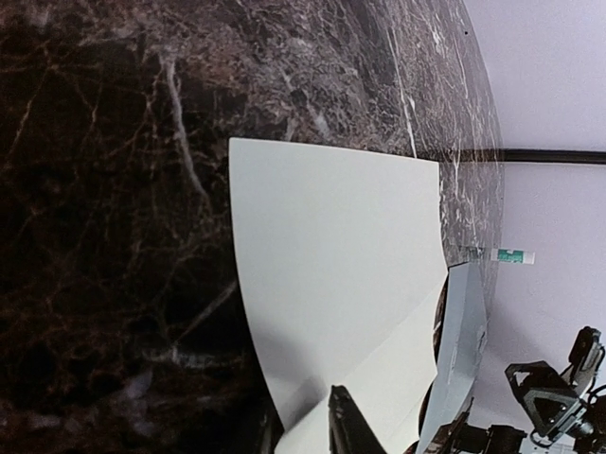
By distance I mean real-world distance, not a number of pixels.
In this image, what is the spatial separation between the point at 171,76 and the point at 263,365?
0.08 m

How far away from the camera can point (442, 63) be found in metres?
0.24

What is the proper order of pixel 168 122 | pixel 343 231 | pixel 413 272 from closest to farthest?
pixel 168 122 → pixel 343 231 → pixel 413 272

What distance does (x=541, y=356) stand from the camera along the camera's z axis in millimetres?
652

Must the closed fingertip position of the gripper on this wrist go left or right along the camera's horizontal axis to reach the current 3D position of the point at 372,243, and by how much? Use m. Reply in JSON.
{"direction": "right", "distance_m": 0.032}

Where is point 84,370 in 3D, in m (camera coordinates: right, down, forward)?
(-0.044, 0.030, 0.054)

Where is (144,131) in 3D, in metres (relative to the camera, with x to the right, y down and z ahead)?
(-0.032, -0.021, 0.062)

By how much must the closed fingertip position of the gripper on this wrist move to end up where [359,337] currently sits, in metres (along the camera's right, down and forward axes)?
(0.026, -0.006, 0.045)

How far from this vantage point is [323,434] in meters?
0.07

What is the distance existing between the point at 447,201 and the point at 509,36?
18.41 inches

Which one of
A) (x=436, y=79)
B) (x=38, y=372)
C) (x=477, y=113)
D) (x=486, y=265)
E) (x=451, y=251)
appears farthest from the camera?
(x=486, y=265)

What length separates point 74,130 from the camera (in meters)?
0.05

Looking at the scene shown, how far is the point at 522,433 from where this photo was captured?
0.47 m

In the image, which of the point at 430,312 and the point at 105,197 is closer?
the point at 105,197

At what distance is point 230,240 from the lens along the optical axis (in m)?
0.08

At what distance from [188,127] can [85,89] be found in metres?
0.03

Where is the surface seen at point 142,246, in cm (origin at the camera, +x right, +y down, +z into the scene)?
(-3.3, 0.4, 6.4)

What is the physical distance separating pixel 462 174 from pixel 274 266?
27.1 centimetres

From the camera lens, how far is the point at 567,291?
652 millimetres

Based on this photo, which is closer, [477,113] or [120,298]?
[120,298]

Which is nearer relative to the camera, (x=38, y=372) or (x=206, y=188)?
(x=38, y=372)

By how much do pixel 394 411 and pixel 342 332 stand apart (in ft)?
0.37

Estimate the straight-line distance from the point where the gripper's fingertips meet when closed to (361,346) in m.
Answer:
0.06

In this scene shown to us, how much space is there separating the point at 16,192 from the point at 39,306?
0.071ft

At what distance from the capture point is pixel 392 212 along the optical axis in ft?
0.51

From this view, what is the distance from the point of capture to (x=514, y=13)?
380 millimetres

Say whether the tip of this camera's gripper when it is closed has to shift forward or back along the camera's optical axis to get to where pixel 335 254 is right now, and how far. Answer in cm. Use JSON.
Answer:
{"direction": "forward", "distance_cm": 2.7}
